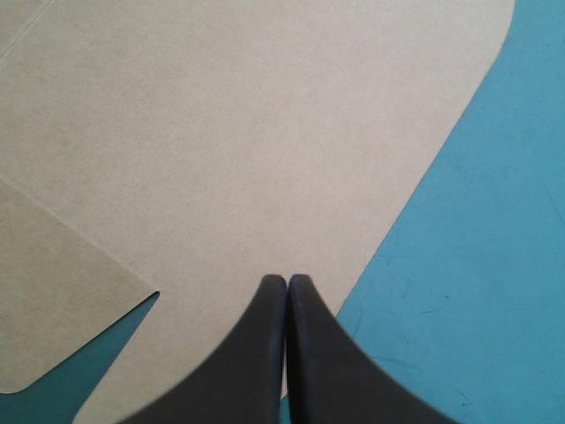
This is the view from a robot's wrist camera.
By my estimate, the flat board at (221,132) is 30.3 cm from the camera.
The flat board at (221,132) lies at a distance from the surface at (410,111) of about 13.9 cm.
The distance from the camera to the surface at (410,111) is 32.1 cm.
Taking depth into account, the surface at (128,31) and the surface at (437,385) are 31.7 cm apart.
The surface at (547,79) appears at a camera distance of 33.8 cm.
The surface at (110,273) has a depth from the camera of 27.5 cm.
Looking at the surface at (437,385) and the surface at (250,400), what sits nearer the lens is the surface at (250,400).
The surface at (128,31) has a depth from the camera of 31.5 cm.
